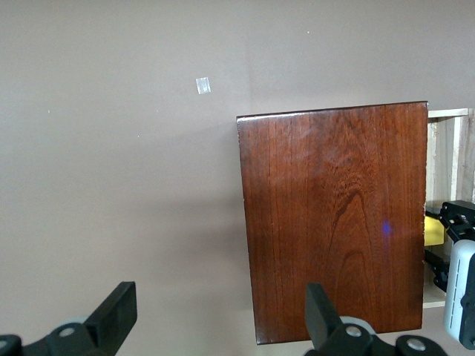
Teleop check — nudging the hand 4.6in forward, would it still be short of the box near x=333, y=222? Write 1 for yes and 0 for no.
1

